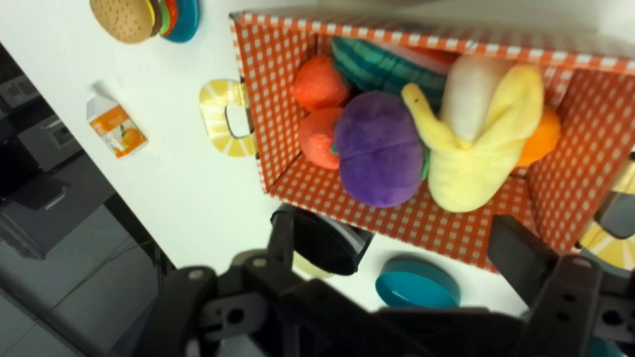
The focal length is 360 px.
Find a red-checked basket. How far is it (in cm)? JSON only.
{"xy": [278, 94], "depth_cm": 32.8}
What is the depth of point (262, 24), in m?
0.25
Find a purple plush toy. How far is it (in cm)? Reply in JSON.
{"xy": [381, 149], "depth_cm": 25.0}
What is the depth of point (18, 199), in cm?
188.3
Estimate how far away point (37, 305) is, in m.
2.29
